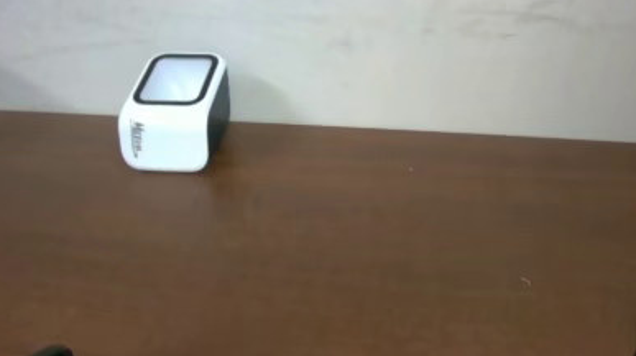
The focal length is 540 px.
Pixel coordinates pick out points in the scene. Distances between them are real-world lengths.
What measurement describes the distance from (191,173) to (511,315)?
0.335m

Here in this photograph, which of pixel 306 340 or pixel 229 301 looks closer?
pixel 306 340

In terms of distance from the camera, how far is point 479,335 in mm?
333

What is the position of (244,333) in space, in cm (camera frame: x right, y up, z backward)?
(-4.7, -10.0, -34.4)

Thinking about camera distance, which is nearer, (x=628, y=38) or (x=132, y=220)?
(x=132, y=220)

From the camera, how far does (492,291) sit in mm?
369

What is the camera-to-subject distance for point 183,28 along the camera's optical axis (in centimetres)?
62.7

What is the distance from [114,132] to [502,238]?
0.458m

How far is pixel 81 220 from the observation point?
469 millimetres

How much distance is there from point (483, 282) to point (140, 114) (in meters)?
0.355

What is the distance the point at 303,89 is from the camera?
63.4 cm

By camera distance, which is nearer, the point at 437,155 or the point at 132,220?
the point at 132,220

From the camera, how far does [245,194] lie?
501 millimetres

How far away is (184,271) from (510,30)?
1.350 ft

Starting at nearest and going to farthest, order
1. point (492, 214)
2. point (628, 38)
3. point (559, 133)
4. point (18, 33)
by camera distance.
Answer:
1. point (492, 214)
2. point (628, 38)
3. point (559, 133)
4. point (18, 33)

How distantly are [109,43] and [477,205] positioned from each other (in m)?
0.471

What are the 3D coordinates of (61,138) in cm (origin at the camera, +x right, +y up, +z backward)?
(-29.4, 4.5, -62.6)

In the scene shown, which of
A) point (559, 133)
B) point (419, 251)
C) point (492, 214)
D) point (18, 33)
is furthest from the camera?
point (18, 33)

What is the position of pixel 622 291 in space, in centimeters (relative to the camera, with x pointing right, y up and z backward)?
(21.5, -8.0, -36.4)

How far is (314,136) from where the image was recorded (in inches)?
24.12

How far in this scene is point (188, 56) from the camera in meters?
0.592

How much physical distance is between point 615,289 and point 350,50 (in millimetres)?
369

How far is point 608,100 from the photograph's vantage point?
571mm
